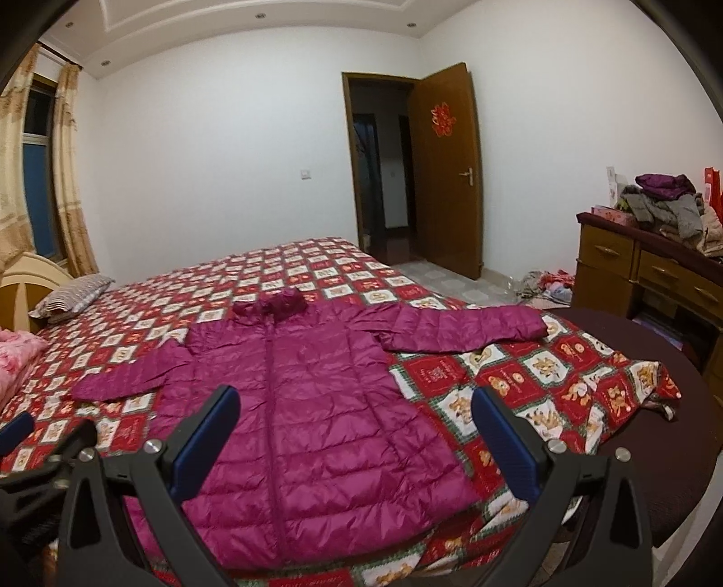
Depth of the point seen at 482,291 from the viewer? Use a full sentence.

Seen from the camera, the point seen at 482,291 lies at a depth of 206 centimetres.

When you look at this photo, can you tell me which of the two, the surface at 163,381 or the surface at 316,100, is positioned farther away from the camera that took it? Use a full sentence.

Of the surface at 163,381 and the surface at 316,100, the one sitting further away is the surface at 316,100.

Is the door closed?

no, it's open

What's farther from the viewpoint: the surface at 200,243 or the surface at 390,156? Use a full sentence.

Ranking the surface at 200,243 and the surface at 390,156 by depth, the farther comes out as the surface at 390,156.

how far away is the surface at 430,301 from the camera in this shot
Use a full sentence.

From where the picture was taken, the surface at 430,301 is about 66 centimetres away.

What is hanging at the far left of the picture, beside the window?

a patterned curtain

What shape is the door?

rectangular

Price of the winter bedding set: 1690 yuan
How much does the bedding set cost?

1690 yuan

